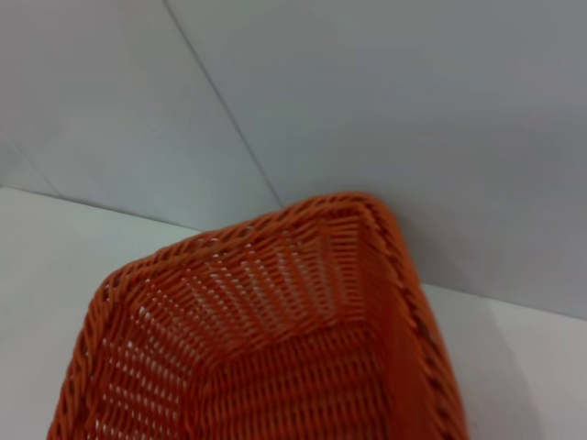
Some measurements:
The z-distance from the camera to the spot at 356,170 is 0.34 m.
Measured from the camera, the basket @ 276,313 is 0.42 m away.
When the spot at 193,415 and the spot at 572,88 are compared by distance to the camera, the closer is the spot at 572,88.
